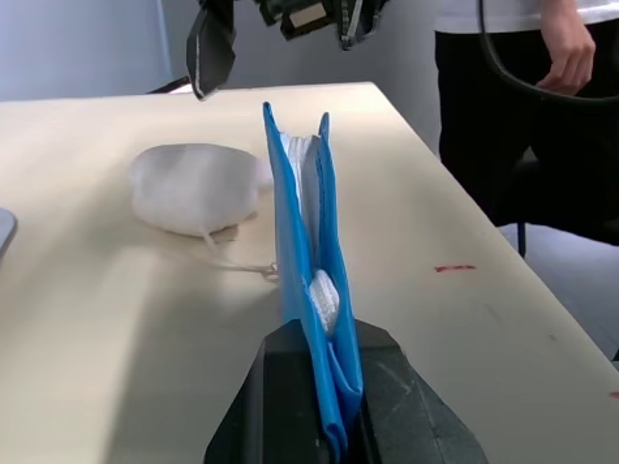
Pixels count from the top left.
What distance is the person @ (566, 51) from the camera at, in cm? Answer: Roughly 79.1 cm from the viewpoint.
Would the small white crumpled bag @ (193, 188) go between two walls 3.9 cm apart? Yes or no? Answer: no
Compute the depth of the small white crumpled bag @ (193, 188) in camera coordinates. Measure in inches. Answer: Estimated at 11.3 in.
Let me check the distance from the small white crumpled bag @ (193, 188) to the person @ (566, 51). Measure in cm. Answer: 77.8 cm
